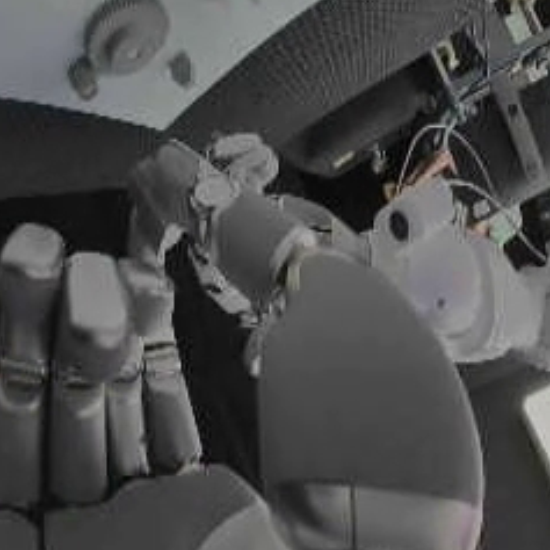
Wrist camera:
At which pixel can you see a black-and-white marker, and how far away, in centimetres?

No black-and-white marker in view, so I can't say.

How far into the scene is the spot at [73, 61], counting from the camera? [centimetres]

17.1 cm

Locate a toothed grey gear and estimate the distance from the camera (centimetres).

[128, 33], 16.7 cm

